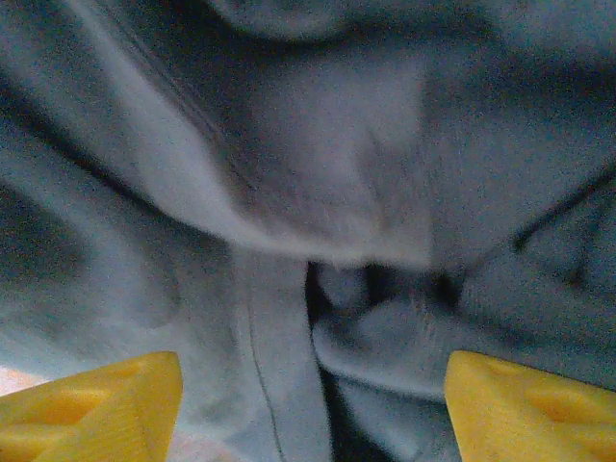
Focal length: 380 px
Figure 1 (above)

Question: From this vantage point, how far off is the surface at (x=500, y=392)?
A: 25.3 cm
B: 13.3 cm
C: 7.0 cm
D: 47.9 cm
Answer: C: 7.0 cm

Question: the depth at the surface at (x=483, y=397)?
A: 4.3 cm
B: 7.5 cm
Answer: B: 7.5 cm

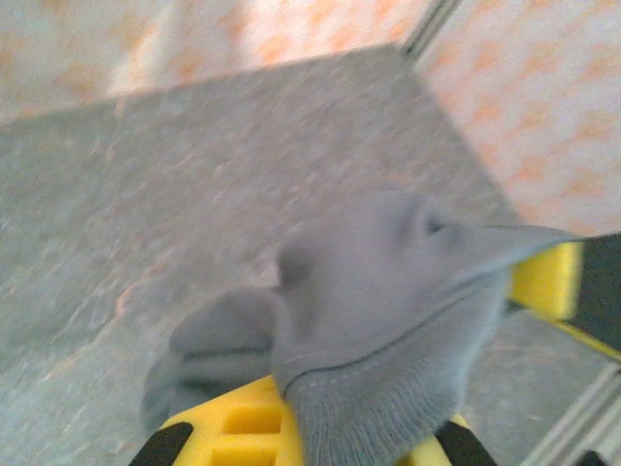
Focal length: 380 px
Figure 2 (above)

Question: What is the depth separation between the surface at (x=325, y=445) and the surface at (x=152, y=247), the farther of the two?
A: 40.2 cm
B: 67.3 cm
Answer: A: 40.2 cm

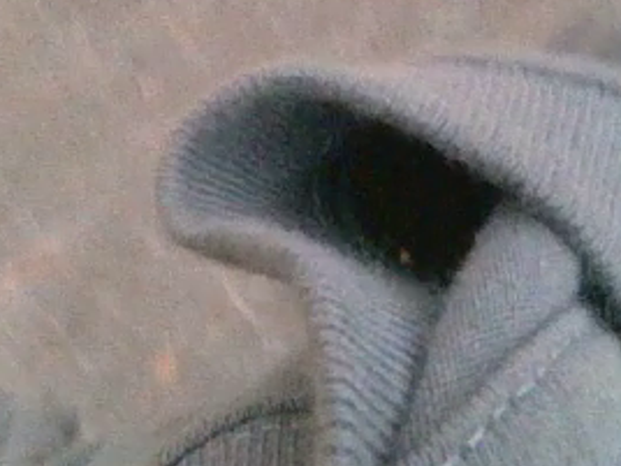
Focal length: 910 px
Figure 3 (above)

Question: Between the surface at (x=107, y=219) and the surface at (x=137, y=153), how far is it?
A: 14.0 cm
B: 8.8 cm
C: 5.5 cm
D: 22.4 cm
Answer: C: 5.5 cm

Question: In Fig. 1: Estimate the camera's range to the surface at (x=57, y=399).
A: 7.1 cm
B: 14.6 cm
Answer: A: 7.1 cm

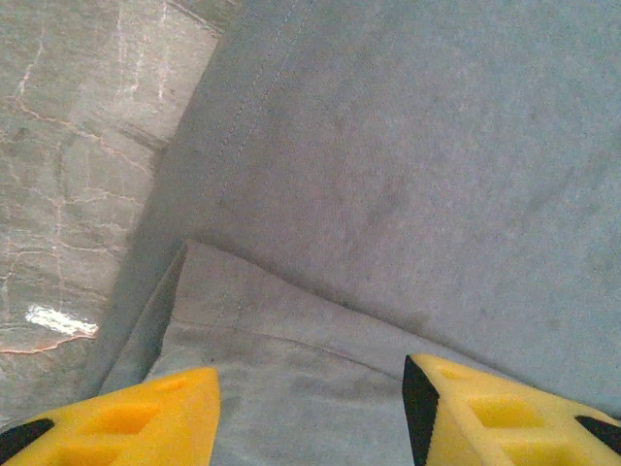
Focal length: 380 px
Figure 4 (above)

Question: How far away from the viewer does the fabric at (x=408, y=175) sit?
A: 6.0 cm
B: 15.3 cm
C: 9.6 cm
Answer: B: 15.3 cm

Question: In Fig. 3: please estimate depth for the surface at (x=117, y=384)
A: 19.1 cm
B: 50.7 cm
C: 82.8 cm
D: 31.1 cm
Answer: B: 50.7 cm

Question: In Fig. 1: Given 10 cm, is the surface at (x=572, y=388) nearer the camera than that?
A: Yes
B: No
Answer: A: Yes

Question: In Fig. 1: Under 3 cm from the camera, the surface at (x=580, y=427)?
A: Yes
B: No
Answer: B: No

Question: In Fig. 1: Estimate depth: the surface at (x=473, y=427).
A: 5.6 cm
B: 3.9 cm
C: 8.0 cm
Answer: C: 8.0 cm

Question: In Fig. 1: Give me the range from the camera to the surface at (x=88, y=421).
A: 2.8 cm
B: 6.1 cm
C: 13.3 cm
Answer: B: 6.1 cm

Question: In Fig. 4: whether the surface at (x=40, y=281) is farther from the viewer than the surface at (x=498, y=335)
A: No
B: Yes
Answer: A: No

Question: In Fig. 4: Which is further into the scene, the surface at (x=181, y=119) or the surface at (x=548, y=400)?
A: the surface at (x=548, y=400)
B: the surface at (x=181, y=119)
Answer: B: the surface at (x=181, y=119)

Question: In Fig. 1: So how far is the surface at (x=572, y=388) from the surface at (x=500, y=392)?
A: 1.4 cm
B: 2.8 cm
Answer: A: 1.4 cm

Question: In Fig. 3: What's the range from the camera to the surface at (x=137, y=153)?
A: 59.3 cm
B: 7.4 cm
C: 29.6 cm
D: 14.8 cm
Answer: A: 59.3 cm

